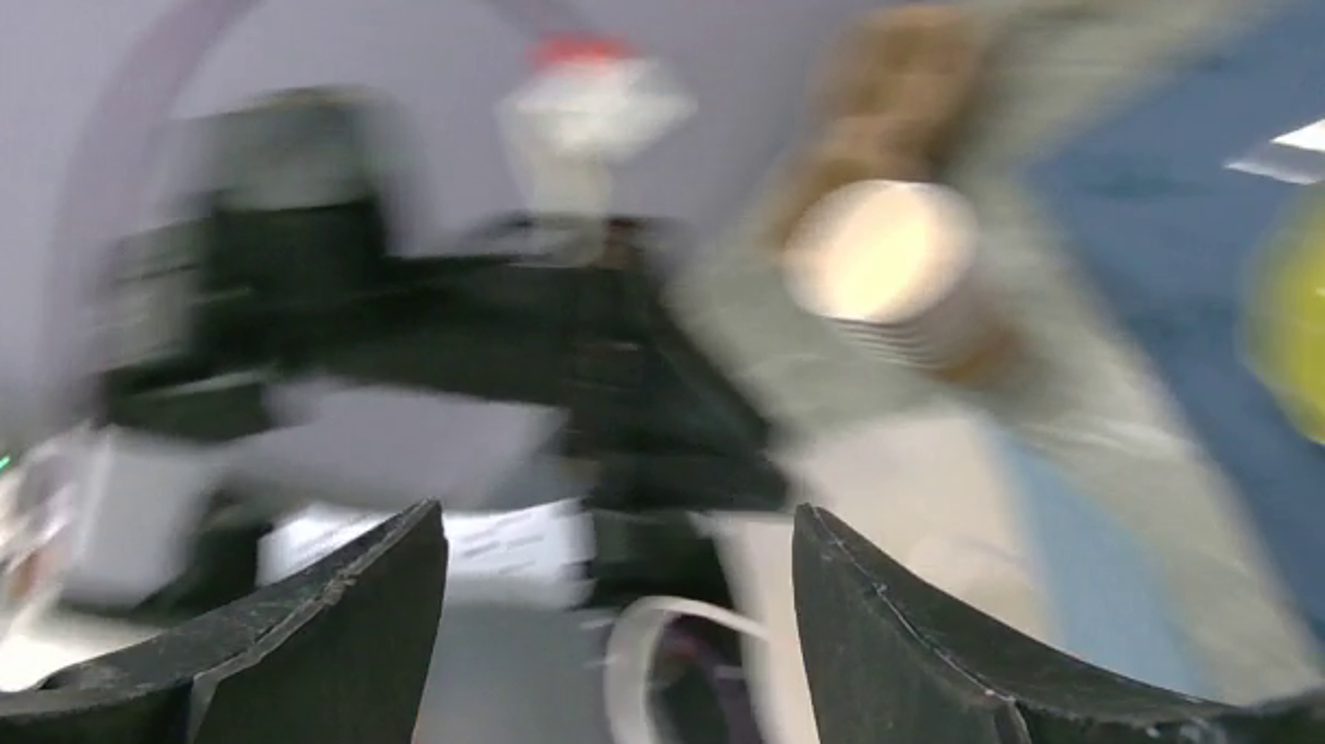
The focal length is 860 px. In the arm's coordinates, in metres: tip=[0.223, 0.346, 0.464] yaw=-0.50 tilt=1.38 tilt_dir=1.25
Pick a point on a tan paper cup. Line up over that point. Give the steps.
Tan paper cup: at (882, 257)
Where the gripper would land: (1183, 724)
Gap right in the picture ≈ -0.065 m
Gap up in the picture ≈ 0.242 m
Picture right, in the arm's axes = (cos(yaw), sin(yaw)) = (cos(-0.50), sin(-0.50)) = (0.878, -0.479)
Picture up, in the arm's axes = (-sin(yaw), cos(yaw)) = (0.479, 0.878)
Move = gap right * picture right + gap up * picture up = -0.065 * (0.878, -0.479) + 0.242 * (0.479, 0.878) = (0.059, 0.244) m
New position = tip + move = (0.223, 0.346) + (0.059, 0.244) = (0.282, 0.590) m
Length of the move = sqrt(0.059^2 + 0.244^2) = 0.251 m
Lined up before the move (within 0.02 m)? 0.251 >= 0.02, so no
